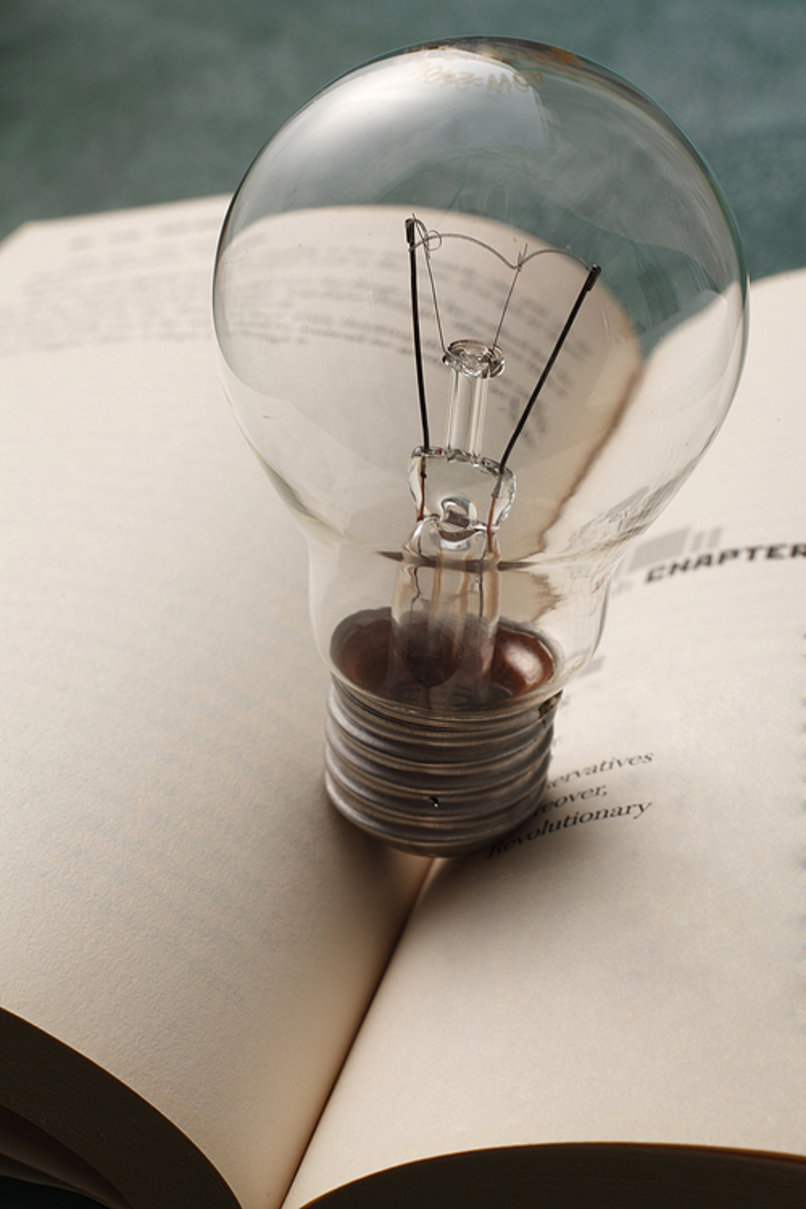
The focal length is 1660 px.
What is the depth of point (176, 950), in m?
0.19
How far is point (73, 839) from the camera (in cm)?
19.5
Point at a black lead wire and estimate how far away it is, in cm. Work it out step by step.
Pixel: (416, 329)
Endpoints: (410, 218), (426, 450)
Span in the image = sqrt((426 - 410)**2 + (450 - 218)**2) = 233 px
Actual span ~ 2.7 cm
Depth = focal length * actual span / span in the image = 1660 * 2.7 / 233 = 19.2 cm
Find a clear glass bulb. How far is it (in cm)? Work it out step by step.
Pixel: (473, 394)
Endpoints: (434, 851), (505, 45)
Span in the image = sqrt((505 - 434)**2 + (851 - 45)**2) = 809 px
Actual span ~ 9.3 cm
Depth = focal length * actual span / span in the image = 1660 * 9.3 / 809 = 19.1 cm
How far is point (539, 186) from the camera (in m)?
0.18
